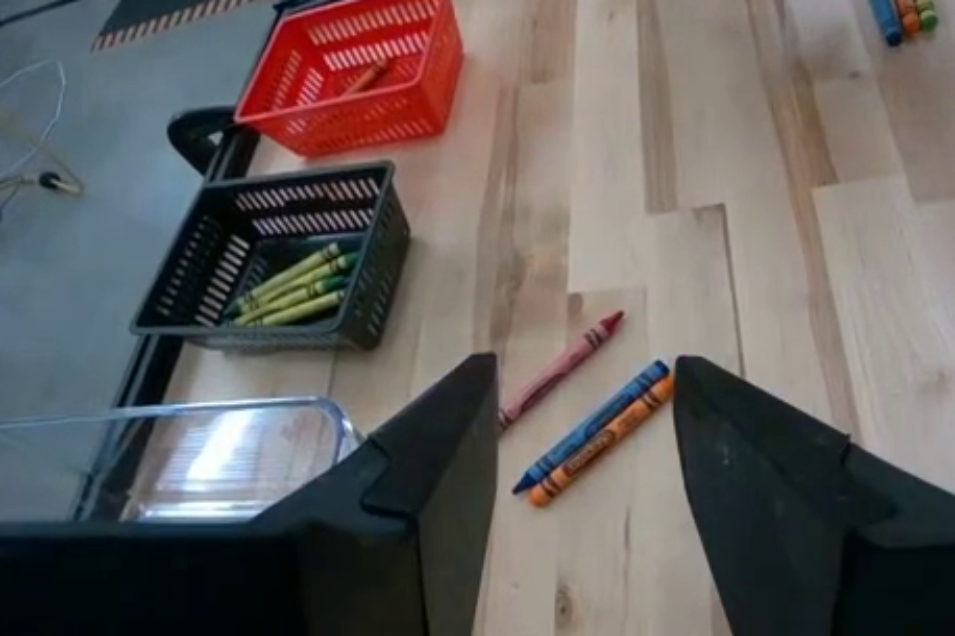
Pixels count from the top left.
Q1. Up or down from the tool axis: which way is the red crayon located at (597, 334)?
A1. For pointing at the red crayon located at (597, 334), the required vertical shift in the end effector's frame is down.

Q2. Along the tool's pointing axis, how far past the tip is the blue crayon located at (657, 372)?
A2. 18.5 cm forward.

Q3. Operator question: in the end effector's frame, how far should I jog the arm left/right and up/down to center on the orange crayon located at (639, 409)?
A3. You'd move 4.1 cm to the right and 11.3 cm down.

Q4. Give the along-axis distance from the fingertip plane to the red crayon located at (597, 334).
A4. Approx. 21.3 cm.

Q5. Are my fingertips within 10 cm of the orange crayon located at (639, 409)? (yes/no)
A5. No.

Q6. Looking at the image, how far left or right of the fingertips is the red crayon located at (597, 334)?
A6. My estimate is 2.4 cm to the right.

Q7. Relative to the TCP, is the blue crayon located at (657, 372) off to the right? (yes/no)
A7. Yes.

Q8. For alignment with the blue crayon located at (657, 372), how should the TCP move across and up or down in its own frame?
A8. The alignment correction needed for the blue crayon located at (657, 372) in the gripper frame is 5.0 cm to the right and 10.0 cm down.

